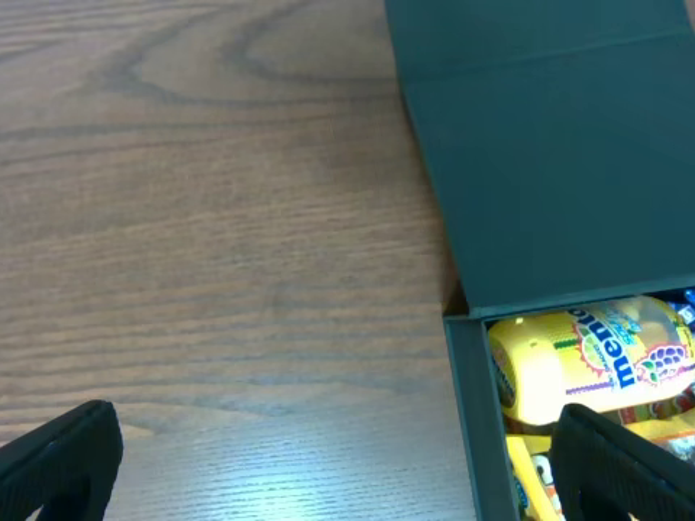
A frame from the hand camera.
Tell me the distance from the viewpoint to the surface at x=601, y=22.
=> About 32.8 cm from the camera.
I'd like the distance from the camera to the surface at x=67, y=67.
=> The depth is 33.1 cm.
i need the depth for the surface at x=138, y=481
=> The camera is 29.9 cm from the surface at x=138, y=481.
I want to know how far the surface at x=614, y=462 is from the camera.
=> The surface at x=614, y=462 sits about 7.5 cm away.
